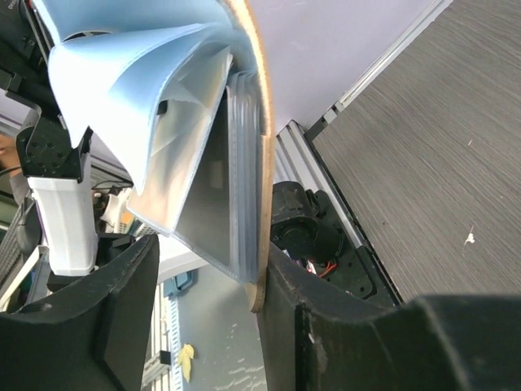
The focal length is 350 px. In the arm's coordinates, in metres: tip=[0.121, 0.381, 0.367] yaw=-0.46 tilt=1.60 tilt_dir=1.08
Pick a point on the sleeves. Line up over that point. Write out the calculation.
Sleeves: at (137, 106)
Where the gripper would land: (520, 384)
Error right in the picture ≈ 0.040 m (as if seen from straight overhead; perspective puts the point's pixel left of the landing spot)
Error up in the picture ≈ 0.002 m
Picture right, in the arm's axes = (cos(yaw), sin(yaw)) = (cos(-0.46), sin(-0.46)) = (0.896, -0.444)
Picture up, in the arm's axes = (-sin(yaw), cos(yaw)) = (0.444, 0.896)
Move = error right * picture right + error up * picture up = 0.040 * (0.896, -0.444) + 0.002 * (0.444, 0.896) = (0.037, -0.016) m
New position = tip + move = (0.121, 0.381) + (0.037, -0.016) = (0.158, 0.365) m
Distance to move = sqrt(0.037^2 + (-0.016)^2) = 0.040 m
Lined up before the move (within 0.02 m)? 0.040 >= 0.02, so no
